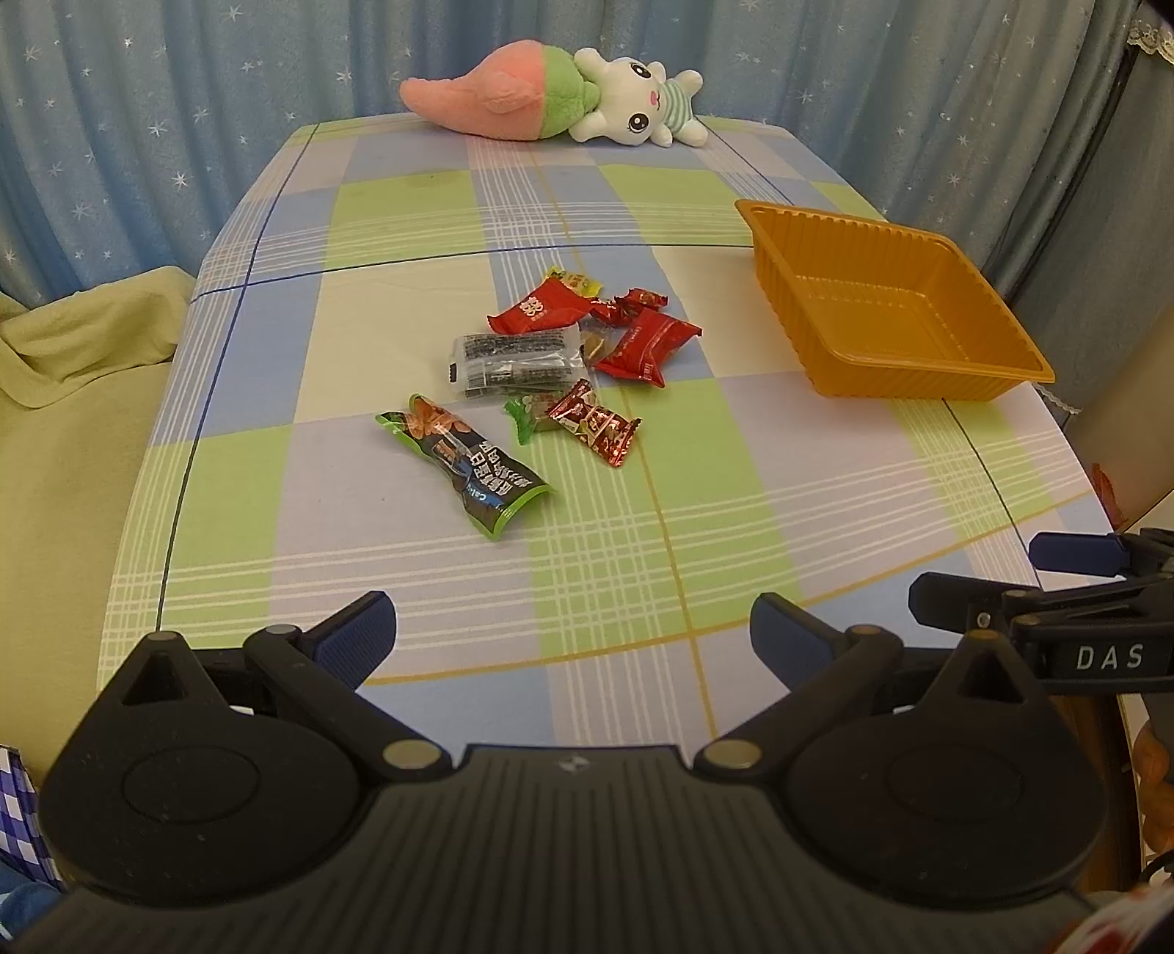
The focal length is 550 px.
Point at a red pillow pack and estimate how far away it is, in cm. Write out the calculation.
Pixel: (646, 347)
Endpoints: (625, 380), (672, 316)
Size in the image = √((672 - 625)² + (380 - 316)²) = 79 px
Real size ≈ 5.6 cm
Depth = focal length · real size / size in the image = 550 · 5.6 / 79 = 39.0 cm
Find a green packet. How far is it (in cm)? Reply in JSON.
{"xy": [464, 464], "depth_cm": 30.2}
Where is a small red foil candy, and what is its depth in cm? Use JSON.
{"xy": [596, 424], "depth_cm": 33.1}
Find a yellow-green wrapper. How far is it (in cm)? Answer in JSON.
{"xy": [577, 279], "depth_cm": 42.2}
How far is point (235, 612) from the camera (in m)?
0.26
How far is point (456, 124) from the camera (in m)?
0.59
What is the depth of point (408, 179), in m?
0.53
